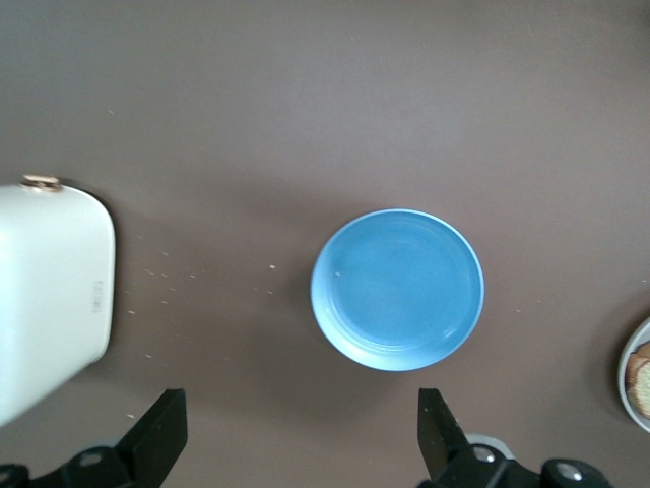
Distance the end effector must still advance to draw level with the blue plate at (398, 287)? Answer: 31.1 centimeters from the fingertips.
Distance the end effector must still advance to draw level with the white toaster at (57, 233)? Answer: 22.9 centimeters from the fingertips.
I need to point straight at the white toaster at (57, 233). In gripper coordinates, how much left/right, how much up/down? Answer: The gripper should go 25.9 centimeters left and 5.8 centimeters up.
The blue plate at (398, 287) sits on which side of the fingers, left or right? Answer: That's right.
